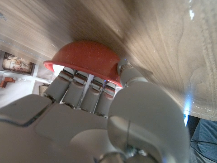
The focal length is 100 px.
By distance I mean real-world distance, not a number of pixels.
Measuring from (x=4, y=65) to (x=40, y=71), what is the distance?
0.17m

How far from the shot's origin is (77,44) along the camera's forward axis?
4.90 inches

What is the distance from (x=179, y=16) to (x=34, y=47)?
12.86 inches

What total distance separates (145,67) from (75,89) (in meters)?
0.14

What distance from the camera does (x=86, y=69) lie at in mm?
109

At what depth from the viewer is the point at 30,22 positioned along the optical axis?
0.15 meters

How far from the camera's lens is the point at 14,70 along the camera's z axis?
49.7cm

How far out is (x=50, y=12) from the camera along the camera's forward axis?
0.12 metres

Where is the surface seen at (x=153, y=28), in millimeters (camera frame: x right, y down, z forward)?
(44, -48, 107)

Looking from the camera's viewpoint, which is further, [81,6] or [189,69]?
[189,69]

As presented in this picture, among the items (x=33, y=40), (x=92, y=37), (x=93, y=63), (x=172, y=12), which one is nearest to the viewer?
(x=172, y=12)

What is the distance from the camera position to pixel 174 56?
0.14 metres

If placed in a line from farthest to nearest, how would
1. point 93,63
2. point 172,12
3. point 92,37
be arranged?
point 92,37, point 93,63, point 172,12

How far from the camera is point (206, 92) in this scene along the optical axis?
0.784 ft

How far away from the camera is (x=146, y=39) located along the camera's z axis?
0.12m

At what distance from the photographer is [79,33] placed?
145mm

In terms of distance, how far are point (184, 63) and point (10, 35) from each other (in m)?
0.37

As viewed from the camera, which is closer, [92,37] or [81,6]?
[81,6]

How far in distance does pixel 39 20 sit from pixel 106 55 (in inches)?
4.46

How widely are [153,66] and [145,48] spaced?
5.5 centimetres

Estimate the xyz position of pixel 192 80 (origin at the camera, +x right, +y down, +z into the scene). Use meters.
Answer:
(0.148, -0.001, 0.200)

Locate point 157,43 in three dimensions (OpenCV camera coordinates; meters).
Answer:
(0.055, -0.041, 0.126)

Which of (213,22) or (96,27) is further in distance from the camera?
(96,27)
